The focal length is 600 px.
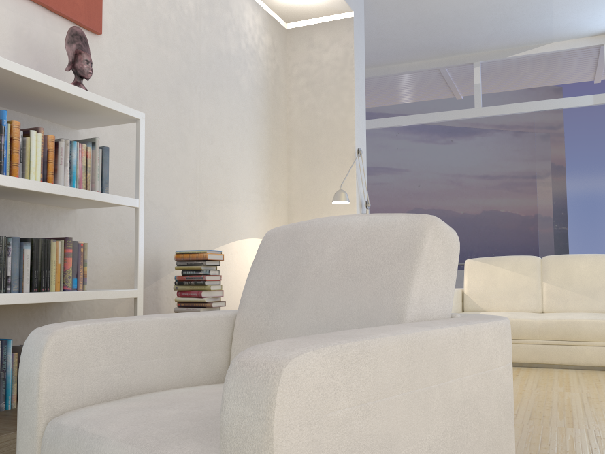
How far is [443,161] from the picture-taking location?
43.4 ft

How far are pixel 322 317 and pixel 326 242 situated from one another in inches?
8.8

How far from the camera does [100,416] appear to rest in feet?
4.35

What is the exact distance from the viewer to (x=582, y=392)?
11.4ft

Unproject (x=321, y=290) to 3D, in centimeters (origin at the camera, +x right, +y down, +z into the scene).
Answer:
(5, 17, 161)

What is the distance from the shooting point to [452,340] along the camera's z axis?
4.15 feet

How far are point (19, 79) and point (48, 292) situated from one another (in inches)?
35.3

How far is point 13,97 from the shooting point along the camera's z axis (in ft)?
9.14

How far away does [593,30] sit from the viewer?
23.6 feet

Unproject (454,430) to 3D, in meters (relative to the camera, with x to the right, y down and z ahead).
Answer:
(0.32, 0.42, 1.25)

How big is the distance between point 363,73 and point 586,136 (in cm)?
315

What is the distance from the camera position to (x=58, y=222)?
323 centimetres

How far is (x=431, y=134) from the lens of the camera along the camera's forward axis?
1321cm

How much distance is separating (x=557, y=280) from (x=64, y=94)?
402 centimetres

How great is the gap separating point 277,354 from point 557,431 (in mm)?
2149

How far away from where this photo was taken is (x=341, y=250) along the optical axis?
1.63 m

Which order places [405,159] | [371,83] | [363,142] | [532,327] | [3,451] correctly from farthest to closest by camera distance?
[405,159]
[371,83]
[363,142]
[532,327]
[3,451]

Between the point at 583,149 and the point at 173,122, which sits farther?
the point at 583,149

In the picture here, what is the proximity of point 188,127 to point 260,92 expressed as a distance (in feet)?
4.28

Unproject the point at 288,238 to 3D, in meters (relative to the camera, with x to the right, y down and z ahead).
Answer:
(-0.04, 0.03, 1.81)

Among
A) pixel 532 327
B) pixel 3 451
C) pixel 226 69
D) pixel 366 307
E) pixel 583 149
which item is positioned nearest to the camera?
pixel 366 307

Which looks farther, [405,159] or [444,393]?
[405,159]

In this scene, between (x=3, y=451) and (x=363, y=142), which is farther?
(x=363, y=142)
